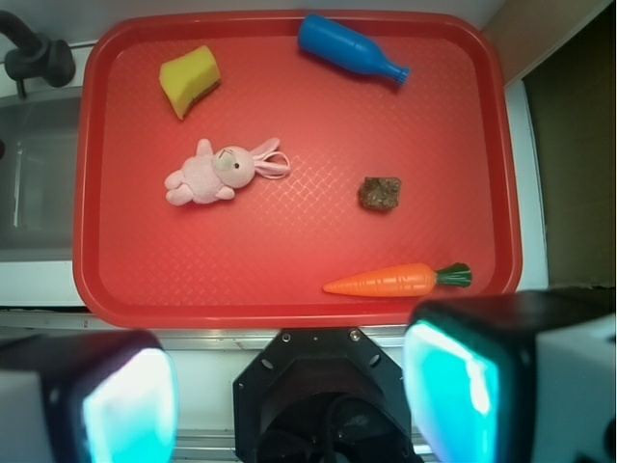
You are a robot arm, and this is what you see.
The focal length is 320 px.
Prompt: How far off is the surface at [195, 37] from whoever took this picture?
Response: The camera's distance to the surface at [195, 37] comes out to 12.0 inches.

Prompt: What is the depth value of the tray at [288, 289]? If it isn't there, say 'missing'.
Response: The distance between the lens and the tray at [288, 289] is 11.2 inches.

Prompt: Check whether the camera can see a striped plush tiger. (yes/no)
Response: no

